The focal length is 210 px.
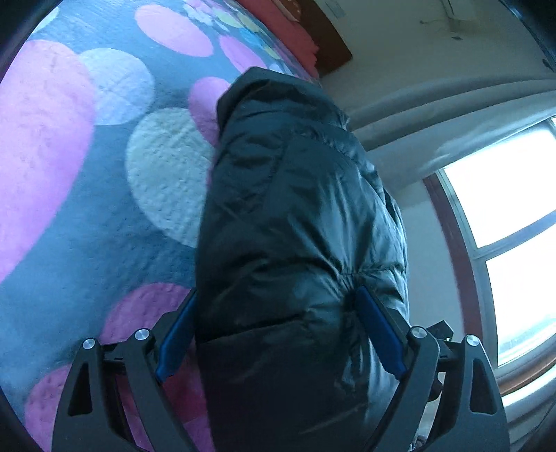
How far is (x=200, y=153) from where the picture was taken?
0.149 meters

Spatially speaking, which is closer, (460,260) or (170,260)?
(170,260)

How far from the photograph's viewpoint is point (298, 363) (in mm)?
76

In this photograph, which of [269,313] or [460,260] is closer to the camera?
[269,313]

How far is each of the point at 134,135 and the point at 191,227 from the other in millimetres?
73

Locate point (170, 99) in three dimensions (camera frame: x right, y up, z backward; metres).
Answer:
(-0.090, 0.109, -0.132)

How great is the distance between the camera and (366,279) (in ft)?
0.367

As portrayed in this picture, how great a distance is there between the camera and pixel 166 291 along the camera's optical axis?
10.0 centimetres

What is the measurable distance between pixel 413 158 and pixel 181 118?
793mm

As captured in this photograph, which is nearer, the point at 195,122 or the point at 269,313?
the point at 269,313

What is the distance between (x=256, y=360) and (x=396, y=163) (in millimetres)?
819

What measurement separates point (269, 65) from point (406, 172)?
605mm

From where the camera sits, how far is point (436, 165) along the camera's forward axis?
2.059 ft

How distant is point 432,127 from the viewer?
589 millimetres

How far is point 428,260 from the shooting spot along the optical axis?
64.4cm

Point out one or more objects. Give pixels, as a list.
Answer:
- bright wood-framed window (503, 208)

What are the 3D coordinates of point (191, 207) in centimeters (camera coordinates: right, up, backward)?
(-5.8, 1.7, -13.1)

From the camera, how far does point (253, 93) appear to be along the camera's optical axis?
0.452 ft
